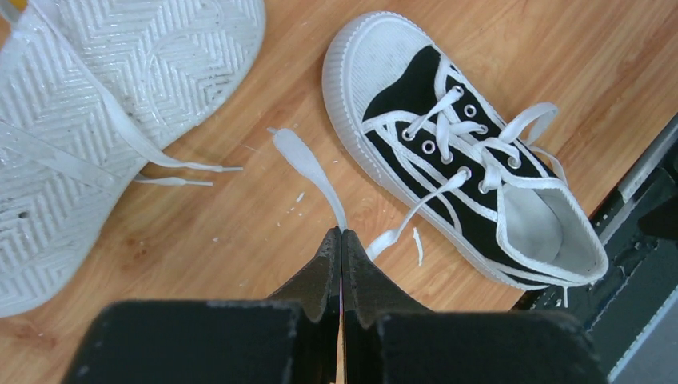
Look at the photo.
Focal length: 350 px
Operator: I wonder if the spot at pixel (548, 297) is further away from the camera than the spot at pixel (231, 65). Write 1 for yes and 0 for no.
Robot: 1
Operator: Depth comparison between the spot at pixel (189, 165) and the spot at pixel (648, 332): which is farther?
Robot: The spot at pixel (648, 332)
Operator: camera distance: the spot at pixel (137, 160) less than the spot at pixel (325, 42)? Write 1 for yes and 0 for no.
Robot: 1
Operator: What is the distance between the camera and the spot at pixel (157, 142) in millimeters?
Robot: 199 mm
Operator: Measure the straight-line distance from the spot at pixel (325, 42) to the spot at pixel (137, 160). Answer in millimeters.
Robot: 154 mm
Operator: In three-dimensional space, how far apart are the spot at pixel (231, 65) and the spot at pixel (157, 142) in millimeters?
Robot: 65 mm
